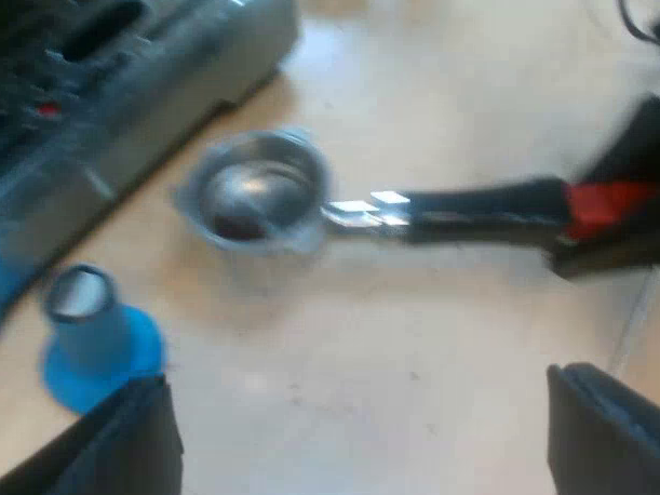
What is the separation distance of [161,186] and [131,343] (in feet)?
0.352

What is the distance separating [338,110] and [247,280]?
13.0cm

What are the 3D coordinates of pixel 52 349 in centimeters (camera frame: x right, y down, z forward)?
(-11.7, 4.3, 28.1)

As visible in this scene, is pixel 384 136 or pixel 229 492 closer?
pixel 229 492

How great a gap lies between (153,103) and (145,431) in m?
0.241

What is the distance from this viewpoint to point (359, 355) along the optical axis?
30.8 centimetres

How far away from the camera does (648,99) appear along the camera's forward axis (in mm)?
267

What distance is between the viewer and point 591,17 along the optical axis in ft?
1.563

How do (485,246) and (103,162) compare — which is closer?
(103,162)

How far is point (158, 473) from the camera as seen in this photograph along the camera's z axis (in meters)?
0.109

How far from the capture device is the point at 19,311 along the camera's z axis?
0.300m

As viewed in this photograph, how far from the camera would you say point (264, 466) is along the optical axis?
0.902ft

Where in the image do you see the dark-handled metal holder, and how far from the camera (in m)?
[259,198], 0.324 m

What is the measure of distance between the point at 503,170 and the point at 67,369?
0.843 ft

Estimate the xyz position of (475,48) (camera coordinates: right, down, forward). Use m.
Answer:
(0.098, -0.133, 0.443)

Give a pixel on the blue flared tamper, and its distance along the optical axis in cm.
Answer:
(93, 337), 23.9 cm

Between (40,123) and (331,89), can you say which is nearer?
(40,123)

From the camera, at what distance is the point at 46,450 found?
9.0 cm

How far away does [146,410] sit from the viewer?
10.3cm
